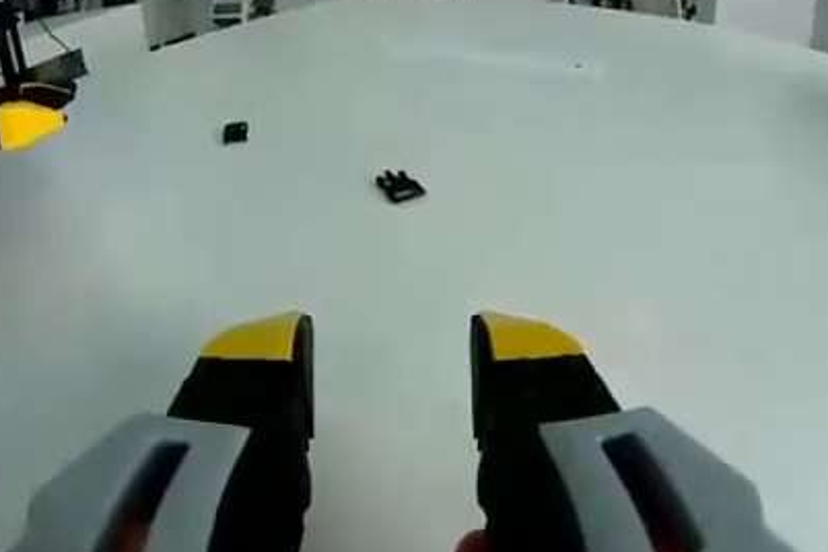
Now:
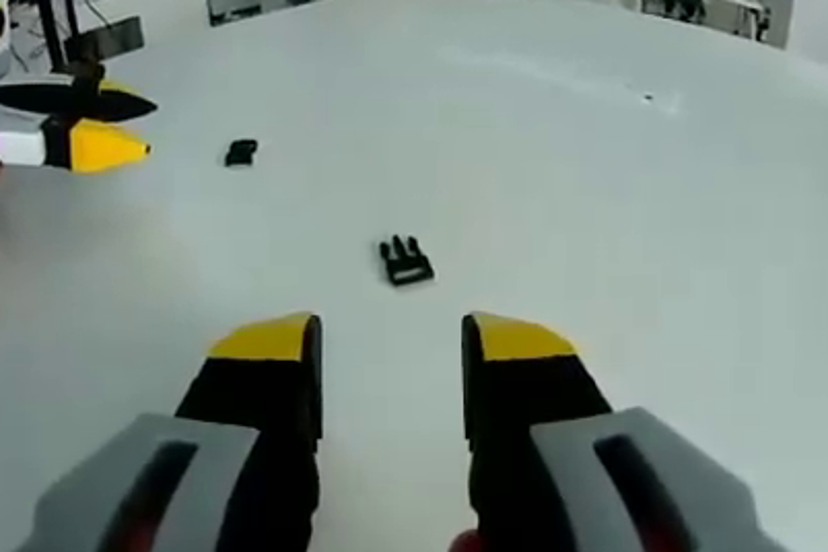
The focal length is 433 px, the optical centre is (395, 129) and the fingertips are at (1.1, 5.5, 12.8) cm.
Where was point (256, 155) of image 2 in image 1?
[249, 134]
